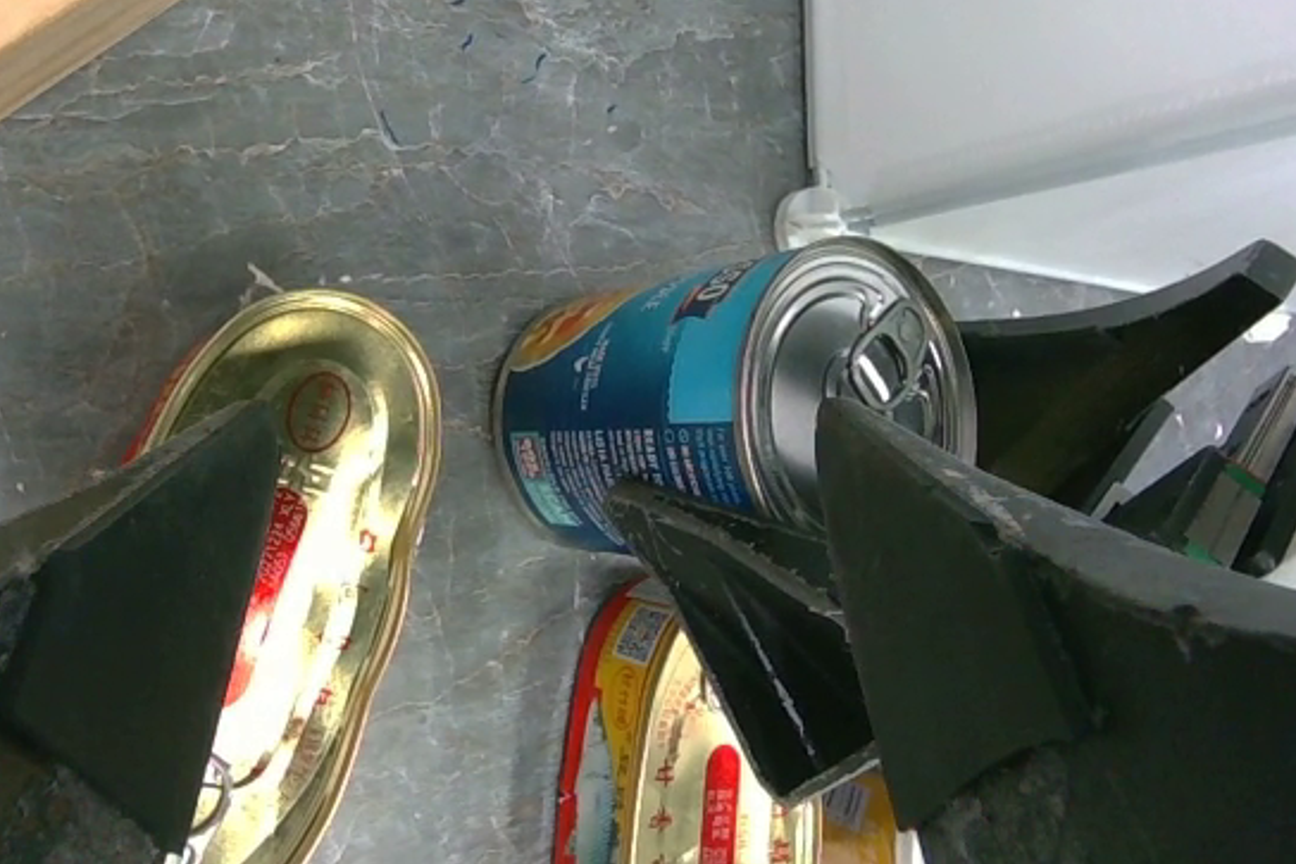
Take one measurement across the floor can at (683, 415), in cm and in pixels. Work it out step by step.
Real size ≈ 13.5 cm
Edges: (501, 459), (962, 350)
Size in the image = sqrt((962 - 501)^2 + (459 - 350)^2) = 474 px
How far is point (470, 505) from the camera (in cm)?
28.7
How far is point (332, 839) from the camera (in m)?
0.25
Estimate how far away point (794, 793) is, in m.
0.20
